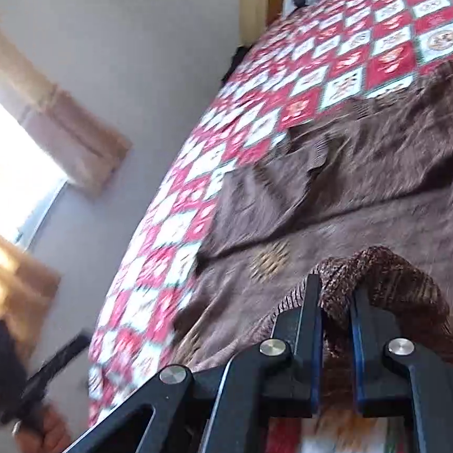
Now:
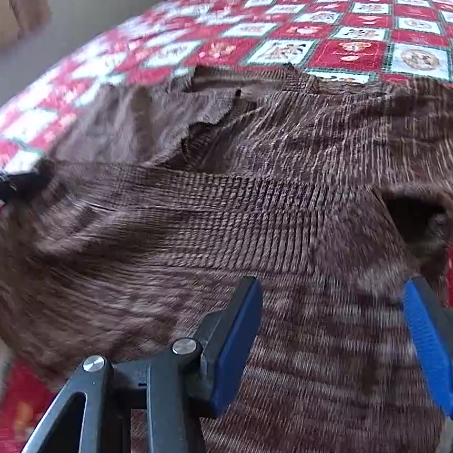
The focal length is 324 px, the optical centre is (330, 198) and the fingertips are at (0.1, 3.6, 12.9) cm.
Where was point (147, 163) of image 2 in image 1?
[288, 212]
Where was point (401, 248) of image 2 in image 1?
out of view
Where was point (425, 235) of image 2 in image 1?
out of view
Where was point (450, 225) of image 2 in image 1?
out of view
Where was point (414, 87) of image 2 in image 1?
[437, 74]
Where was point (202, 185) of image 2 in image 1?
[332, 208]
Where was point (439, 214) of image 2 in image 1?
out of view
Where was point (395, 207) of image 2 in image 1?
[450, 165]
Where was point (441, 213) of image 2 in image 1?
out of view
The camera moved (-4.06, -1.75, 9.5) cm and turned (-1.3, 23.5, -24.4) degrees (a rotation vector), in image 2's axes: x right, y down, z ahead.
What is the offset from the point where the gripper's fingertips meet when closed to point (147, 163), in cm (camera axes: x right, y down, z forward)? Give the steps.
In image 1: (288, 212)
Lens distortion: too large to triangulate
Depth ≈ 22.7 cm
Right of the camera ≈ -14.6 cm
Down from the camera ≈ -2.8 cm
From the fingertips = (right, down, depth) − fingertips = (-14.6, -2.8, 22.7) − (0.1, 3.6, 12.9) = (-14.7, -6.4, 9.8) cm
Would closing now pinch that exact spot? no
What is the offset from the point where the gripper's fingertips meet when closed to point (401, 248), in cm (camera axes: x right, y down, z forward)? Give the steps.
In image 1: out of view, so can't triangulate
Depth ≈ 14.2 cm
Right of the camera = (x − centre x) × depth / focal length = (401 − 330) × 14.2 / 324 = 3.1 cm
Down from the camera = (y − centre y) × depth / focal length = (248 − 198) × 14.2 / 324 = 2.2 cm
From the fingertips = (right, down, depth) − fingertips = (3.1, 2.2, 14.2) − (0.1, 3.6, 12.9) = (3.0, -1.4, 1.3) cm
Would closing now pinch that exact spot? no
